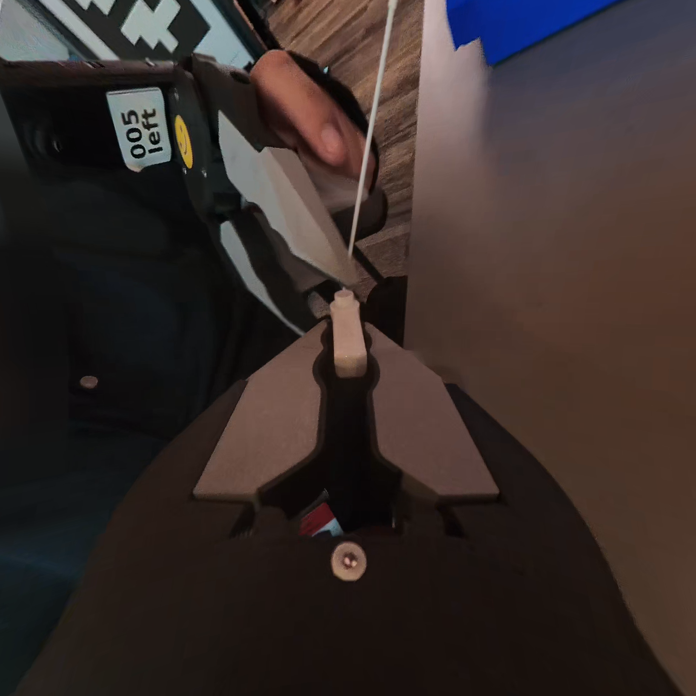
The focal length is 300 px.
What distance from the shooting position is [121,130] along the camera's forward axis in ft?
0.531

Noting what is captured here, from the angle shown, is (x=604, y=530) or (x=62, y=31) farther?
(x=62, y=31)

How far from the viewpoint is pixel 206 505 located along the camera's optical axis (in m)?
0.061

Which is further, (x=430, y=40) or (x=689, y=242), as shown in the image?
(x=430, y=40)

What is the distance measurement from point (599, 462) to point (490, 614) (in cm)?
12.0

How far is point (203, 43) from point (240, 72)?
0.519 meters

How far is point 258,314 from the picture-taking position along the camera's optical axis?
344 mm

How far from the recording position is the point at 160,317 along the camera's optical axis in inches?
11.56

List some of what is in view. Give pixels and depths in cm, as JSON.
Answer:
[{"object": "long white swab", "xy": [367, 147], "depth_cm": 12.8}]

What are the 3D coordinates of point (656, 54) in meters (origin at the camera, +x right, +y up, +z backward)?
(0.181, 0.172, -0.182)

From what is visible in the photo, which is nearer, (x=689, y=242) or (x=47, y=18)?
(x=689, y=242)

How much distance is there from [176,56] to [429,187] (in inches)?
20.84

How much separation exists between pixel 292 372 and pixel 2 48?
5086mm

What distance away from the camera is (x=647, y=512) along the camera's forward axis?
0.377 ft

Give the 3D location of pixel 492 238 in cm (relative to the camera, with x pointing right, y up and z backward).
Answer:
(9.3, 7.0, -19.7)

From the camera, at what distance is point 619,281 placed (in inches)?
5.86

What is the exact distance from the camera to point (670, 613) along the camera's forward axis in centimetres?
10.3

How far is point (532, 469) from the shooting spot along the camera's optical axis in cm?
6.9
